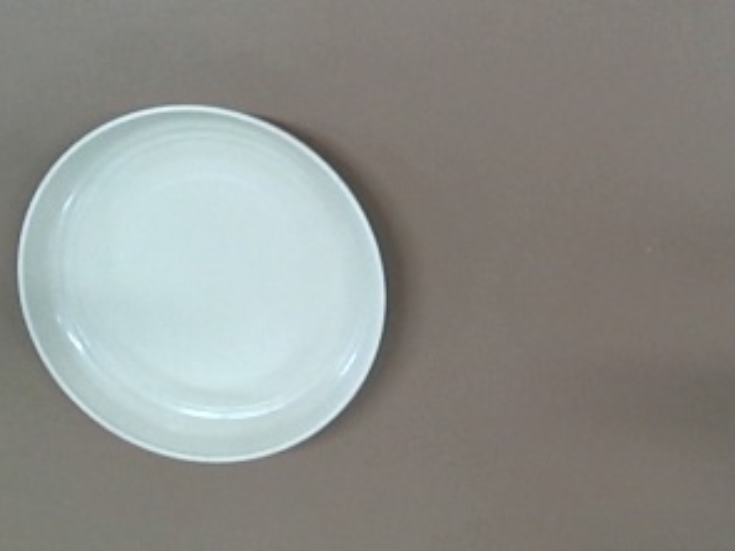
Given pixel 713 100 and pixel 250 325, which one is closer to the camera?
pixel 713 100

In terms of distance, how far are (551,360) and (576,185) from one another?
100 millimetres

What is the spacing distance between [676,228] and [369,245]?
164 millimetres

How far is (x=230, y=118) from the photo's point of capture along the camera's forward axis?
50.3 centimetres

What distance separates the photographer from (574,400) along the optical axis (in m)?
0.540

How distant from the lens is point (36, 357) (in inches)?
22.76

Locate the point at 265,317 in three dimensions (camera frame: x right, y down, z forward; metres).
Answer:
(-0.056, 0.023, 0.548)

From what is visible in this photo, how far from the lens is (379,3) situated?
49.2cm

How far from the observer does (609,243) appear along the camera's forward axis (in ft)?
1.676

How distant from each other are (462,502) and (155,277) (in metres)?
0.218

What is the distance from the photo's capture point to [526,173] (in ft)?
1.661

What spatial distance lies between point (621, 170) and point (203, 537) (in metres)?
0.331

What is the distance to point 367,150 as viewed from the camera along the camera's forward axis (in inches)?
20.27

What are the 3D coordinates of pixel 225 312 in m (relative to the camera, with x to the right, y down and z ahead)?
(-0.078, 0.021, 0.550)

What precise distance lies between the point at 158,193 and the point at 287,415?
143 millimetres

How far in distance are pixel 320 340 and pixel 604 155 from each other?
186mm

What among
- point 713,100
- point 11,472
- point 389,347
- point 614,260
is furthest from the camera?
point 11,472

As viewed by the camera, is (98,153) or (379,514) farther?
(379,514)

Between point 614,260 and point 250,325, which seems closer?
point 614,260

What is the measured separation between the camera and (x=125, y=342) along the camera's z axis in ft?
1.850

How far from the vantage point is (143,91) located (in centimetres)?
52.3

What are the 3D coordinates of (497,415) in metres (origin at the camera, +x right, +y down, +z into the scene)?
(0.075, 0.079, 0.549)

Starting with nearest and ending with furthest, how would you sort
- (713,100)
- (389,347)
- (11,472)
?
(713,100) → (389,347) → (11,472)
